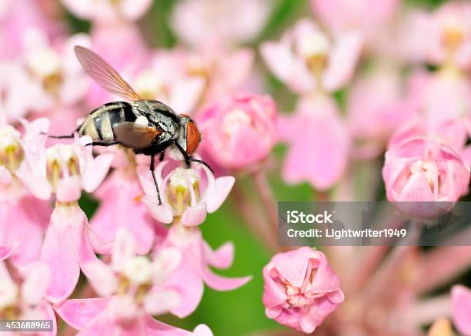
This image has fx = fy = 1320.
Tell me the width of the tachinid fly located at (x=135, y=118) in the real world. 0.3 cm
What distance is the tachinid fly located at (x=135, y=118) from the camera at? 7.7 cm
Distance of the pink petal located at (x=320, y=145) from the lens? 9.2 cm
